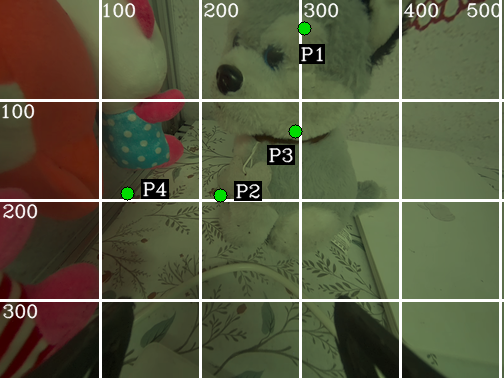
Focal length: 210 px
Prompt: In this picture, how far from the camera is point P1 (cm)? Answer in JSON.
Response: {"result_cm": 11.9}

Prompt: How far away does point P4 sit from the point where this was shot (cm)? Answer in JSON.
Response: {"result_cm": 27.4}

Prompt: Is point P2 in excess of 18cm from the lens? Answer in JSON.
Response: {"result": true}

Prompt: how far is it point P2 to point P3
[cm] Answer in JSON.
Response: {"result_cm": 16.0}

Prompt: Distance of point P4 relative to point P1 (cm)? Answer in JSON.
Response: {"result_cm": 26.6}

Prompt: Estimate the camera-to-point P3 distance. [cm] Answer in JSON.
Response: {"result_cm": 15.2}

